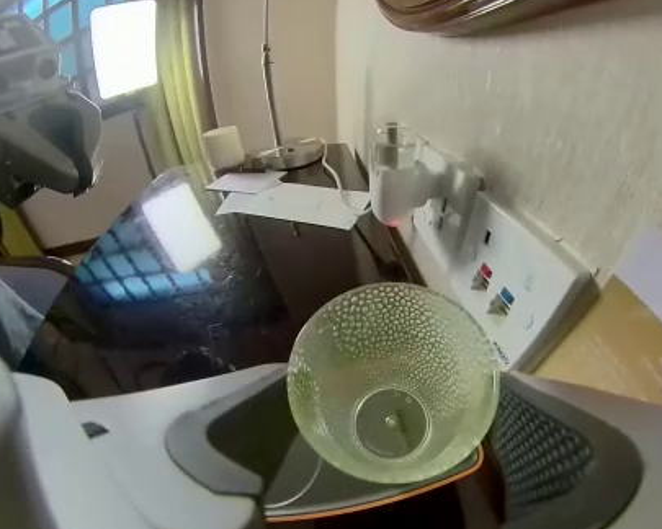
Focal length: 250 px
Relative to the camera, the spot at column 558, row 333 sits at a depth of 8.7cm.
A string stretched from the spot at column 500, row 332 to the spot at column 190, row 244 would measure 41.5cm.
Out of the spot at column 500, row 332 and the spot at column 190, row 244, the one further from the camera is the spot at column 190, row 244.
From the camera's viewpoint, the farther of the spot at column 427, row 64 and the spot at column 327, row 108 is the spot at column 327, row 108.
